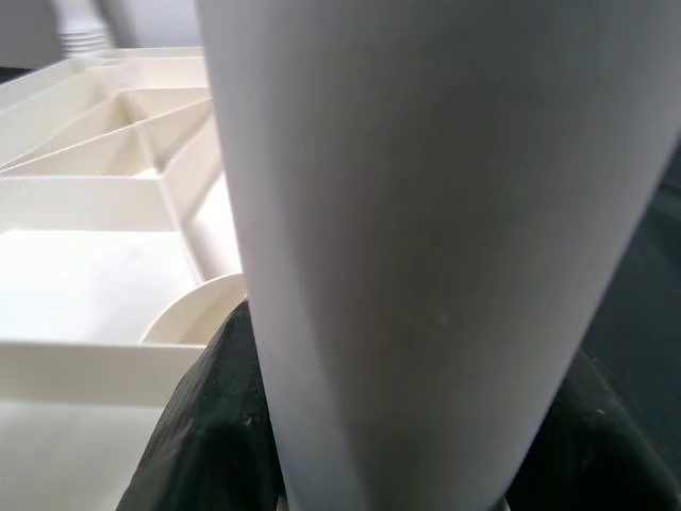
camera distance: the spot at pixel (217, 261) less than the spot at pixel (527, 242)? Answer yes or no.
no
Tell me how far into the scene the spot at pixel (443, 63) sits, measured from the camera.
roughly 4.2 centimeters
Estimate depth: the spot at pixel (568, 248).
roughly 5.1 centimeters
